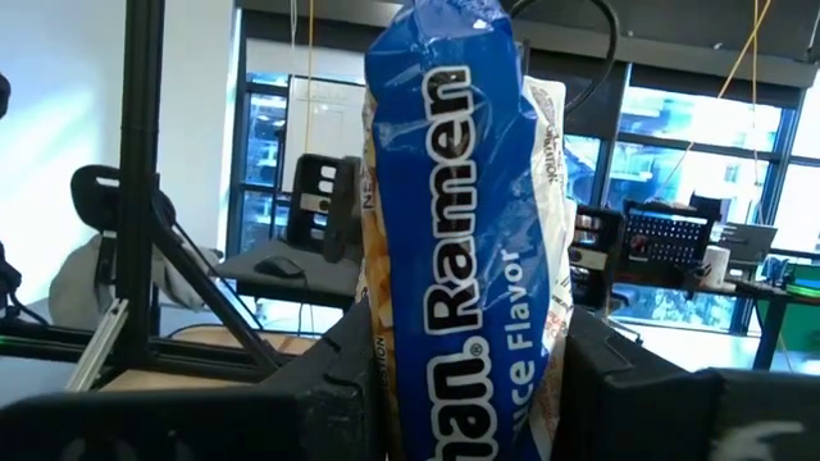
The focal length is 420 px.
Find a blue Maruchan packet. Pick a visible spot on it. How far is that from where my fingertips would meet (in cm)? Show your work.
Where the fingertips would meet: at (458, 301), depth ≈ 10.9 cm
Blue Maruchan packet: at (465, 219), depth ≈ 6.6 cm
Ahead = object depth - fingertip depth = 6.6 - 10.9 = -4.3 cm
Right of the fingertips ≈ -0.3 cm
Down from the fingertips ≈ -2.0 cm
Distance = sqrt(ahead^2 + right^2 + down^2) = sqrt((-4.3)^2 + (-0.3)^2 + (-2.0)^2) = 4.8 cm
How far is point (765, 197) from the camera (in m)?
3.576
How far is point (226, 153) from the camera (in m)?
3.391
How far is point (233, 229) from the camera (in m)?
3.630
